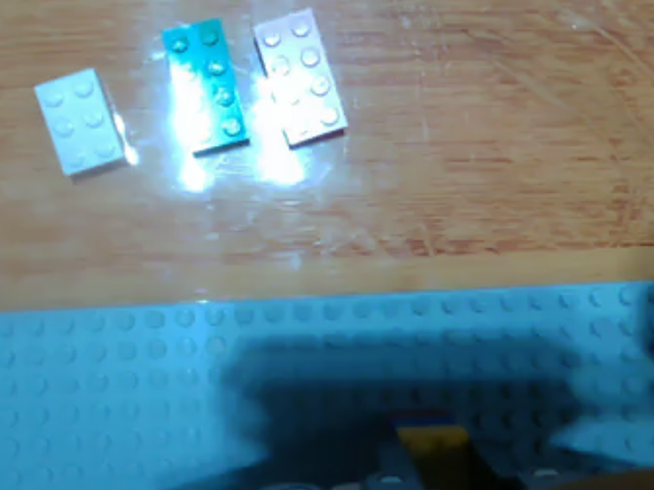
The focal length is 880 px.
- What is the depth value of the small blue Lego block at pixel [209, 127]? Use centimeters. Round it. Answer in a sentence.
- The camera sees the small blue Lego block at pixel [209, 127] at a depth of 23 centimeters.
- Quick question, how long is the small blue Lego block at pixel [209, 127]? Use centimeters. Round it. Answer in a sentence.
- Physically, the small blue Lego block at pixel [209, 127] is about 3 centimeters in length.
